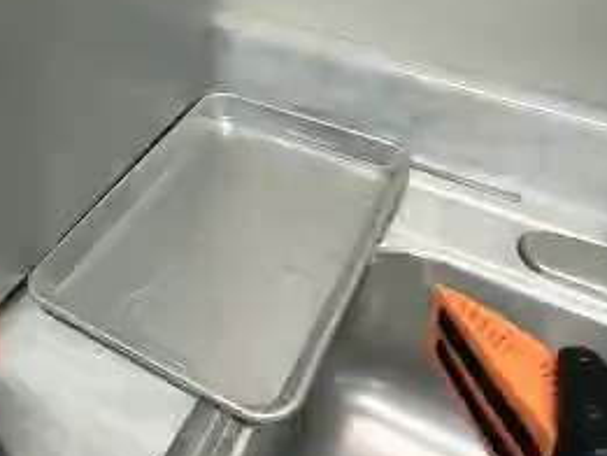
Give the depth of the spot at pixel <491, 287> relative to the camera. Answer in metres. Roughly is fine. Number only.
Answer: 0.52
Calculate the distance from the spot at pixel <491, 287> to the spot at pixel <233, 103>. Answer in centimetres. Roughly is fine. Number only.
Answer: 32
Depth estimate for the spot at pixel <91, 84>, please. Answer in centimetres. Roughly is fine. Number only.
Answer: 41
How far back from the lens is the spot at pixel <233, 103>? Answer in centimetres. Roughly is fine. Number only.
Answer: 61
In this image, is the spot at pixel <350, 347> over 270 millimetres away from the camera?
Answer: yes
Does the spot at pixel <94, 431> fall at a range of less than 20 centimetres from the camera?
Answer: no
